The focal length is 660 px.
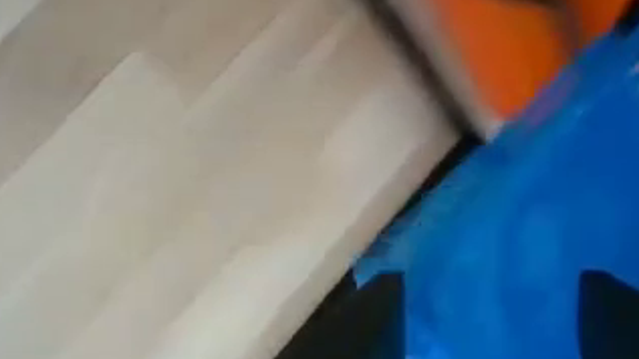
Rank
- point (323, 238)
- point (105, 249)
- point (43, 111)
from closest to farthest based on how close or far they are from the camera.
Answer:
point (43, 111) → point (105, 249) → point (323, 238)

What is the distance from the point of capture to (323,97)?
0.449 m

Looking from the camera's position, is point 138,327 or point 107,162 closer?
point 107,162

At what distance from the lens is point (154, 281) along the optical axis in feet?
1.446

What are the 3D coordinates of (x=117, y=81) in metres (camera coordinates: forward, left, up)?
(0.375, 0.107, 0.053)

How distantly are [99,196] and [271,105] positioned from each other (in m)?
0.115

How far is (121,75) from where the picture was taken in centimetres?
37.5

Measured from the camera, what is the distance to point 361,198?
503 millimetres

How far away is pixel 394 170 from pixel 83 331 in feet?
0.793

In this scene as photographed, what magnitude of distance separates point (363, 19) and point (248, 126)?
0.343 feet

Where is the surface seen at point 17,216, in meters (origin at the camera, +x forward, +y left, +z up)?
(0.378, 0.160, -0.021)

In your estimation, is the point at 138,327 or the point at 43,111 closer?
the point at 43,111

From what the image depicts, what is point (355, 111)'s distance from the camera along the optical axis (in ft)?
1.533

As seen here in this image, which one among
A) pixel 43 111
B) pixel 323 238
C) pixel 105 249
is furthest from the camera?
pixel 323 238

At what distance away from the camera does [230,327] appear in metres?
0.492

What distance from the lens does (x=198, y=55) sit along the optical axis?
392mm

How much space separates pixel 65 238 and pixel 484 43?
26.7 centimetres

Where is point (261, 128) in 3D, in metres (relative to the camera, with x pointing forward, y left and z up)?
(0.433, 0.035, 0.033)

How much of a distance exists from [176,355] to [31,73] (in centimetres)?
22.0

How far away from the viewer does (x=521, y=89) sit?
390 mm

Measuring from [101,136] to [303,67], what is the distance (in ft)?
0.422

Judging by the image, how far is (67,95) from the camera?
0.365m
